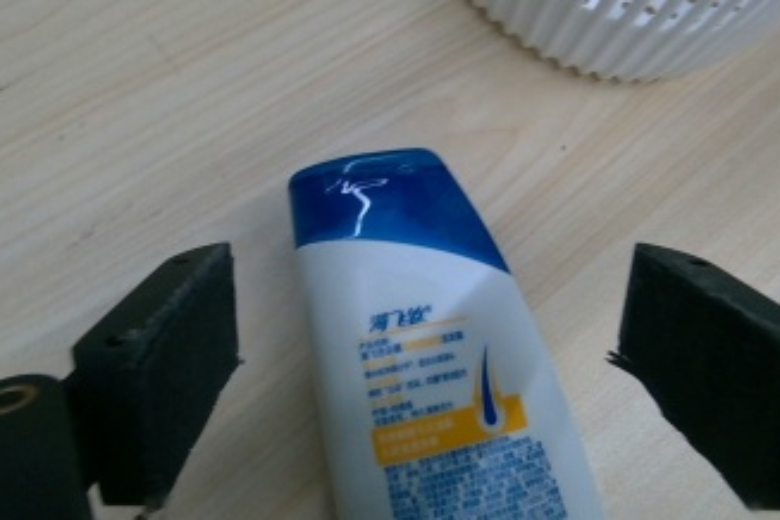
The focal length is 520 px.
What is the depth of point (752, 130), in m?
0.182
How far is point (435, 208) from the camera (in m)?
0.130
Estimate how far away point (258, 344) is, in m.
0.148
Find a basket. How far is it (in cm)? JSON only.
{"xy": [652, 10], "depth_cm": 14.6}
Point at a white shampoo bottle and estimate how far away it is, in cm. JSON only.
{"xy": [440, 409], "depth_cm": 11.1}
